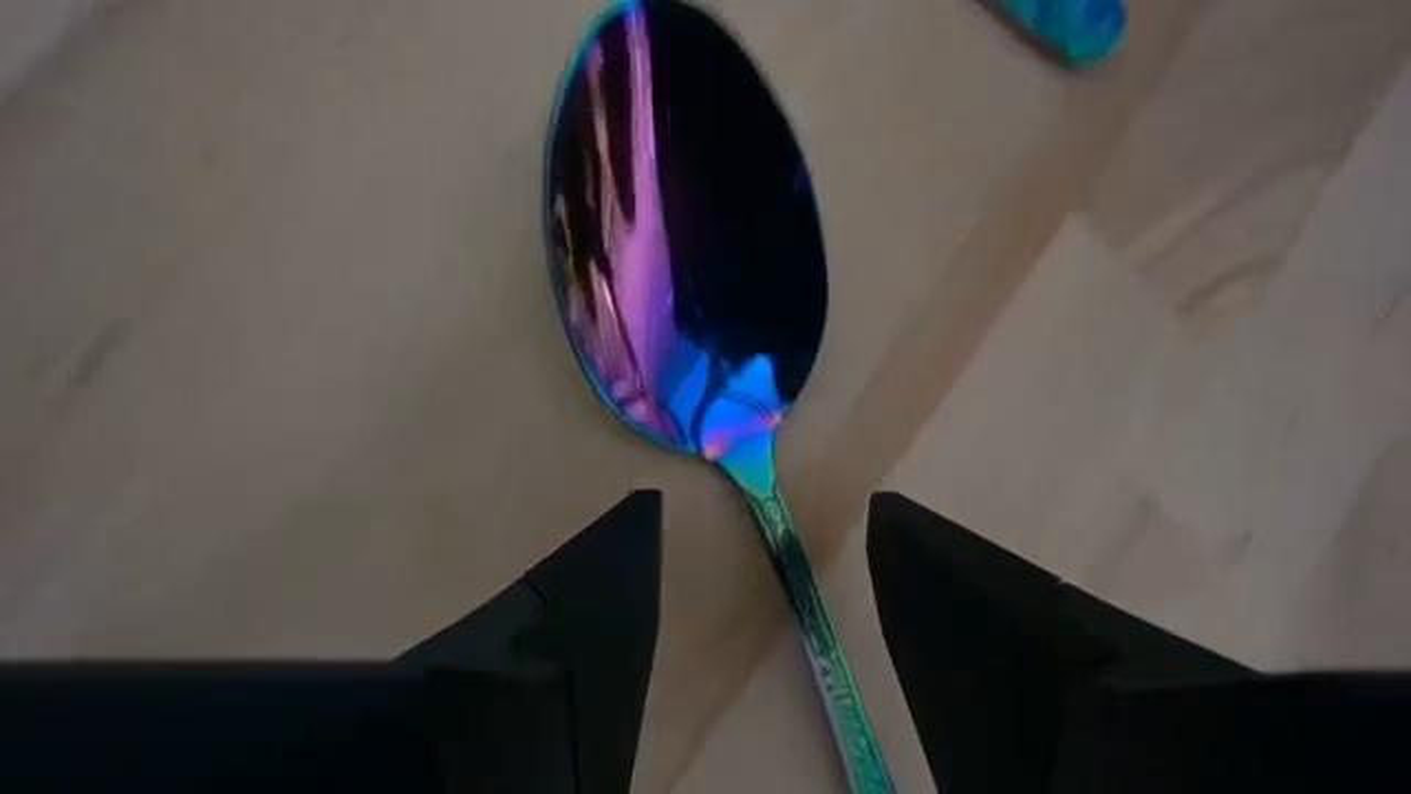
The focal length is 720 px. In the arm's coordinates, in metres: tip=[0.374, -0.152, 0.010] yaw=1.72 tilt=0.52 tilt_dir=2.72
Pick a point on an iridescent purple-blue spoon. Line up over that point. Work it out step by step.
Iridescent purple-blue spoon: at (686, 221)
Going straight down, the gripper lands at: (743, 521)
Gap right in the image ≈ -0.013 m
Gap up in the image ≈ 0.048 m
Image right, in the arm's axes = (cos(yaw), sin(yaw)) = (cos(1.72), sin(1.72)) = (-0.149, 0.989)
Image up, in the arm's axes = (-sin(yaw), cos(yaw)) = (-0.989, -0.149)
Move = gap right * image right + gap up * image up = -0.013 * (-0.149, 0.989) + 0.048 * (-0.989, -0.149) = (-0.046, -0.020) m
Goal = tip + move = (0.374, -0.152) + (-0.046, -0.020) = (0.328, -0.172) m
Distance to move = sqrt((-0.046)^2 + (-0.020)^2) = 0.050 m
Lined up to begin with (within 0.02 m)? 0.050 >= 0.02, so no
